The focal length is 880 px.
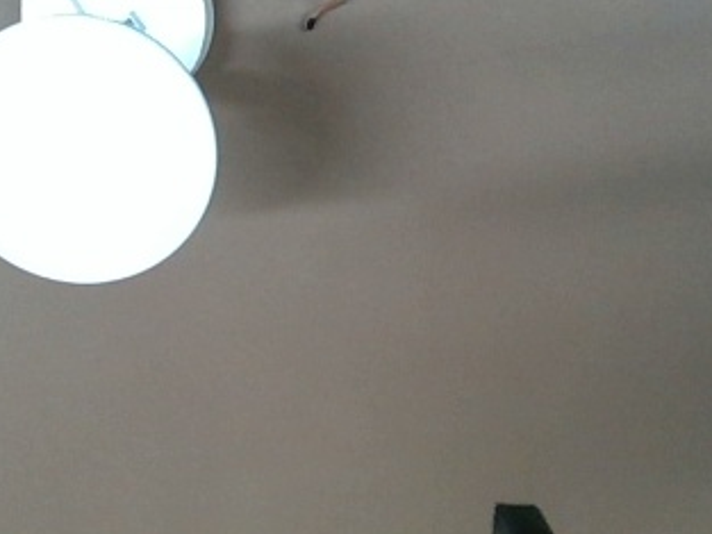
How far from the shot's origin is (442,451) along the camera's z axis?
677mm

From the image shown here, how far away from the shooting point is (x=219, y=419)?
2.184 ft

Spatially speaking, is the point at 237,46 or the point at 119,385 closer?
the point at 237,46

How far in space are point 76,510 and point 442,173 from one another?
38.7cm

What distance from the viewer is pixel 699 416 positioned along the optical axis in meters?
0.672

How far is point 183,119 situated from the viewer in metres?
0.361

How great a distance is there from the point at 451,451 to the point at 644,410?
0.144m

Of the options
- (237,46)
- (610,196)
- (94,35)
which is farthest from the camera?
(610,196)

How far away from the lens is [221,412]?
26.13 inches

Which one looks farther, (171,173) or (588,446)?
(588,446)

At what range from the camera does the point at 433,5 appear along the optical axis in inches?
22.50

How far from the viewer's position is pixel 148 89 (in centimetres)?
35.6

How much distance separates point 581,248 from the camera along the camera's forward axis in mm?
628

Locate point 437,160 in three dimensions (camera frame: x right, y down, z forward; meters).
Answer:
(0.055, -0.073, 0.605)

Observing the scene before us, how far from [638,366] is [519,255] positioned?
123 millimetres

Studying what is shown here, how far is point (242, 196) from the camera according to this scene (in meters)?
0.610

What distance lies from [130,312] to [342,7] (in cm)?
26.4

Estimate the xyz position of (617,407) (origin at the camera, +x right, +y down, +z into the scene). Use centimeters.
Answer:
(19.1, 10.3, 66.8)

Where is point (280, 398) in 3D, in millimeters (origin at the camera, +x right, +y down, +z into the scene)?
(-57, 98, 661)

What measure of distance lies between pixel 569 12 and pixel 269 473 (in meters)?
0.397

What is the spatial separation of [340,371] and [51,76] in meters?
0.358

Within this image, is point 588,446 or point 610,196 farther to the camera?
point 588,446

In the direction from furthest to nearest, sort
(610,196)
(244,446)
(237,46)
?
(244,446) > (610,196) > (237,46)
